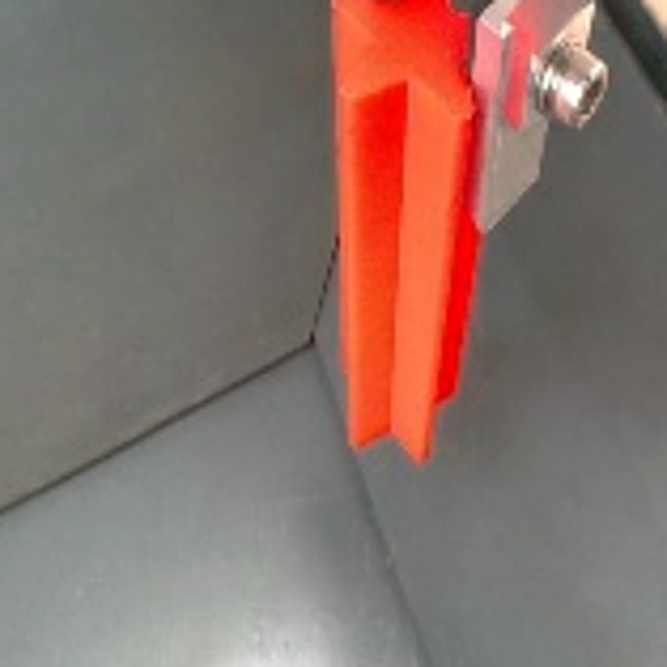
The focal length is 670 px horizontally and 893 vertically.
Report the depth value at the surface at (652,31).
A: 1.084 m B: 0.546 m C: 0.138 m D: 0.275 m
D
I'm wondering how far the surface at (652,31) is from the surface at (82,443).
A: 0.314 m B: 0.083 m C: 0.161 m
A
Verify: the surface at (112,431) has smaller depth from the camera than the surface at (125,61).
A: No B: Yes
A
